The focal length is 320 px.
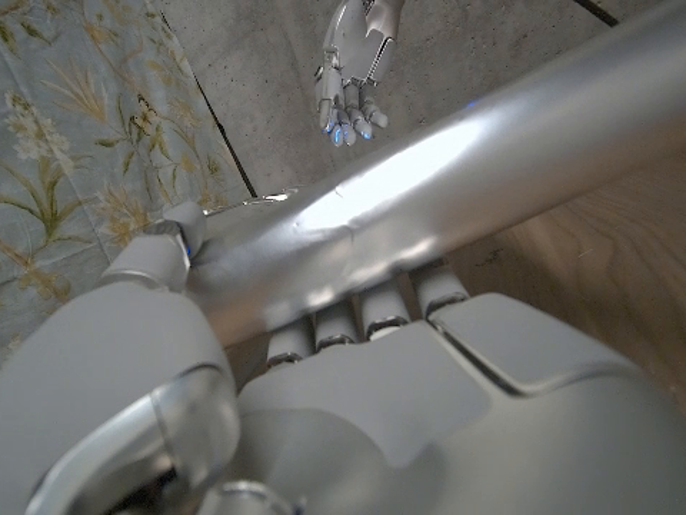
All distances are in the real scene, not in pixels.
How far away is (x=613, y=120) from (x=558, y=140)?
14mm

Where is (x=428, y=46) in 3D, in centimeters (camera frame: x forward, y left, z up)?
(73.3, -17.4, 41.6)

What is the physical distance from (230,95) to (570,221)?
2.750ft

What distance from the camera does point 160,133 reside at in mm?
597

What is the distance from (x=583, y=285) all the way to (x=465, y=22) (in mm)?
666

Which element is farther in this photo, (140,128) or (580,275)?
(140,128)

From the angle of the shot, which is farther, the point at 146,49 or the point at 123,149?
the point at 146,49

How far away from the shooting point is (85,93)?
458 mm

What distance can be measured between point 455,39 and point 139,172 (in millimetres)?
682

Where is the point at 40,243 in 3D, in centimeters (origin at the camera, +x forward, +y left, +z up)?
(34.4, 37.9, 1.6)

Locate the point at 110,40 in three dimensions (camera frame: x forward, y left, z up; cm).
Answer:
(54.3, 43.6, 37.4)

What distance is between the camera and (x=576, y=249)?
0.285 meters

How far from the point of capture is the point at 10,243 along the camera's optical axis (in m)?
0.314

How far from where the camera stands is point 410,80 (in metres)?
0.758

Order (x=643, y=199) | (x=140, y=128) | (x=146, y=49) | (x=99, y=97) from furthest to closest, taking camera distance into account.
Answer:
(x=146, y=49) → (x=140, y=128) → (x=99, y=97) → (x=643, y=199)

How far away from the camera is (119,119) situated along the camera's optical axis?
509 millimetres

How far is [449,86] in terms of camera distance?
745 mm

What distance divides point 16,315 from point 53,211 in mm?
132

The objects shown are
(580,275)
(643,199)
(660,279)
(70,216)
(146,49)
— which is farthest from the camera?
(146,49)

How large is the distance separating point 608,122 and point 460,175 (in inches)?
1.49

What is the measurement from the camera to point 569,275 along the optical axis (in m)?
0.255

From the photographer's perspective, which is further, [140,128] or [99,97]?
[140,128]

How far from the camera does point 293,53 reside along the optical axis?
2.628 feet
